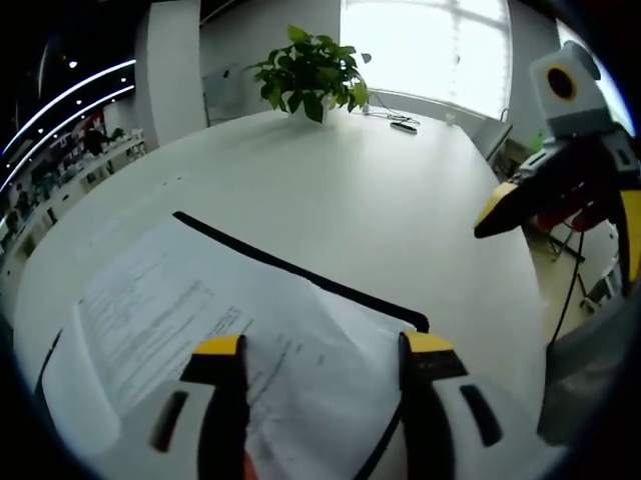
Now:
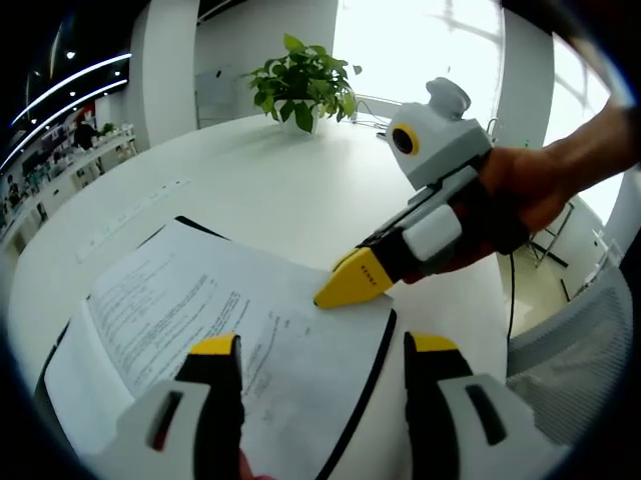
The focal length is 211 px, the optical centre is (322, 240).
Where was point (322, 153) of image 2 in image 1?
[333, 145]
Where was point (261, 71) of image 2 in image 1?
[267, 63]
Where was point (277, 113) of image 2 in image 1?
[285, 104]
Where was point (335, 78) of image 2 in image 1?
[343, 67]
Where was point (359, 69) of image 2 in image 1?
[367, 57]
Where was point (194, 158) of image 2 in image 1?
[199, 154]
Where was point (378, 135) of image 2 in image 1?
[392, 125]
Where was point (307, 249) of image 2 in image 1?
[319, 244]
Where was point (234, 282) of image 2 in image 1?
[229, 286]
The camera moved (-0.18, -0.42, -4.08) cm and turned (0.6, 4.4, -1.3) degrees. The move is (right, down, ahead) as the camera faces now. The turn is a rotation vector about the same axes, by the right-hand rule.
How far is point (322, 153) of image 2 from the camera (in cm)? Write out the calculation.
Same point in image 1: (333, 145)
Lens distortion: too large to triangulate
Depth ≈ 50.5 cm
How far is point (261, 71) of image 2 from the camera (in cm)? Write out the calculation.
Same point in image 1: (267, 63)
Lens distortion: too large to triangulate
Depth ≈ 52.5 cm
